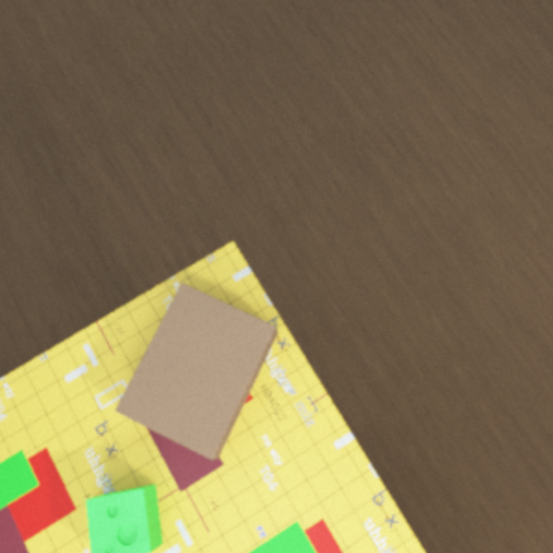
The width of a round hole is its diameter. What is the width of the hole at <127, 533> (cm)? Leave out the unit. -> 2.7
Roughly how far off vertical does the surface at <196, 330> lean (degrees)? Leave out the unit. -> 90
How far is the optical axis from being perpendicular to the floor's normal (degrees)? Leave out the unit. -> 76
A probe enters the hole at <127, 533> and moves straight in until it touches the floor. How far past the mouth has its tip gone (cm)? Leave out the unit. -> 0.7
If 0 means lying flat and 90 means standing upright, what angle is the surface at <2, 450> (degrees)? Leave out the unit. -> 0
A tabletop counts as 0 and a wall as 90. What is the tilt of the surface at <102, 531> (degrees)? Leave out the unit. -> 0
